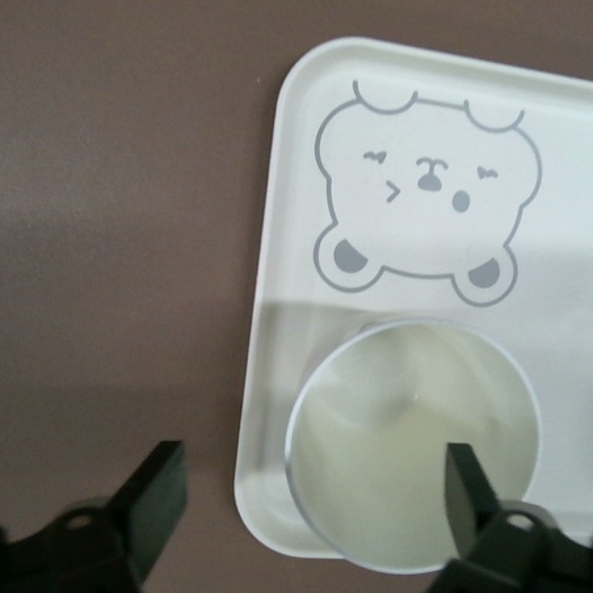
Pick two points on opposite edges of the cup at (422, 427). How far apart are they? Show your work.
Actual size: about 8.5 cm
Edges: (309, 525), (508, 354)
Apparent size = sqrt((508 - 309)^2 + (525 - 354)^2) = 262 px
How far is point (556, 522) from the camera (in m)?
0.244
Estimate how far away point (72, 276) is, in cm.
21.0
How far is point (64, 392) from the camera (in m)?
0.214
